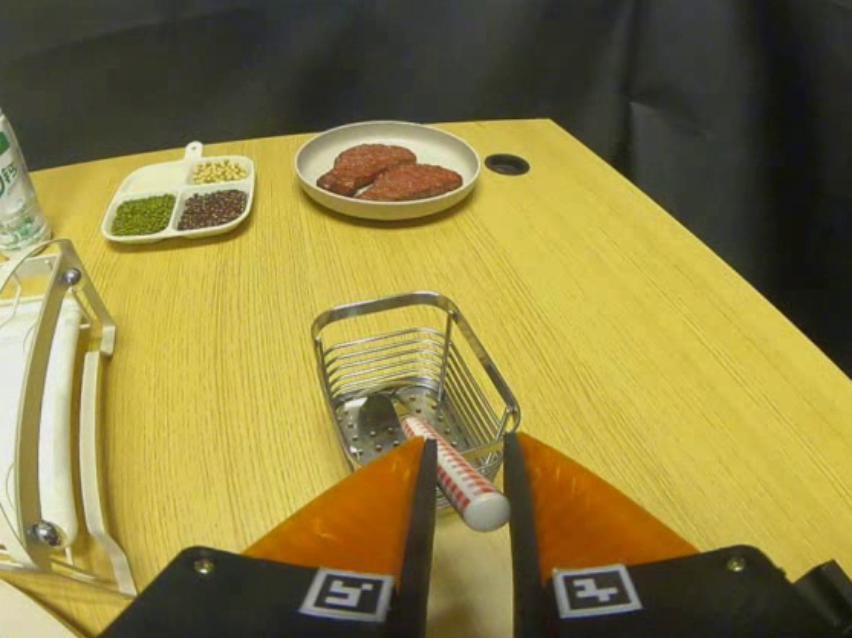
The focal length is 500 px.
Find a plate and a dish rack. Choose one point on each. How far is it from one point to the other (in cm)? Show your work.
Plate: at (438, 149), depth: about 58.0 cm
Dish rack: at (396, 375), depth: about 28.0 cm
Offset in the image plane: about 21.9 cm
Depth offset = 58.0 - 28.0 = 30.0 cm
Total distance = sqrt(offset in the image plane^2 + depth offset^2) = sqrt(21.9^2 + 30.0^2) = 37.1 cm
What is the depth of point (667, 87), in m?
0.89
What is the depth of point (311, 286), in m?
0.39
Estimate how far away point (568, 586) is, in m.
0.07
